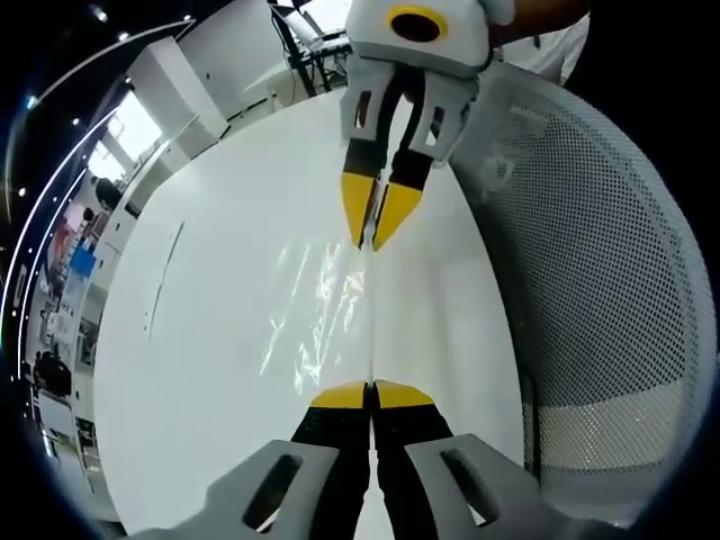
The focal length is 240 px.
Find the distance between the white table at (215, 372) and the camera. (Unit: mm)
245
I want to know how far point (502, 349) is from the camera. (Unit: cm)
18.1
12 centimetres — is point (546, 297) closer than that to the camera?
No.
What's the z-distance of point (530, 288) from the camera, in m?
0.198
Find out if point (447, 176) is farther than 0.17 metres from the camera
Yes.
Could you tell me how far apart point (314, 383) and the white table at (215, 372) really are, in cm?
15.2
